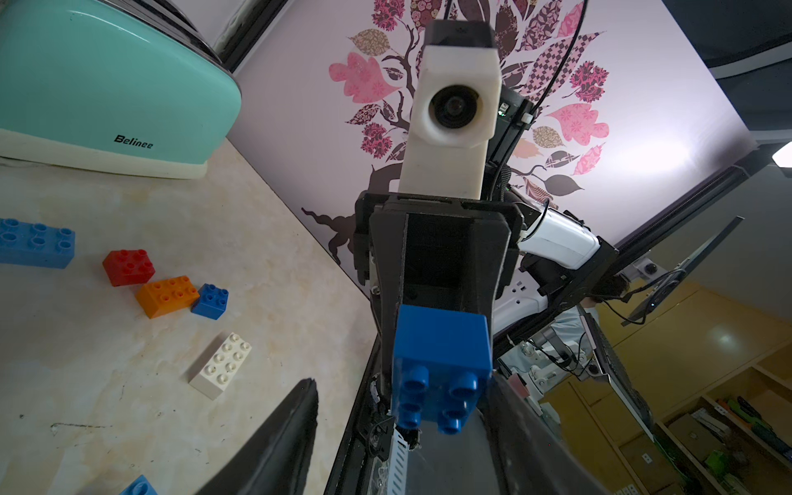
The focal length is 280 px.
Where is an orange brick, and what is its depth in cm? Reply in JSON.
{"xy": [166, 296], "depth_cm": 30.7}
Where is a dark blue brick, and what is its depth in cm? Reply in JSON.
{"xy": [210, 305], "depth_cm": 34.5}
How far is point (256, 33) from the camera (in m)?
0.727
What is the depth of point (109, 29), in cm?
27.7
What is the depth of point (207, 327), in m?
0.344
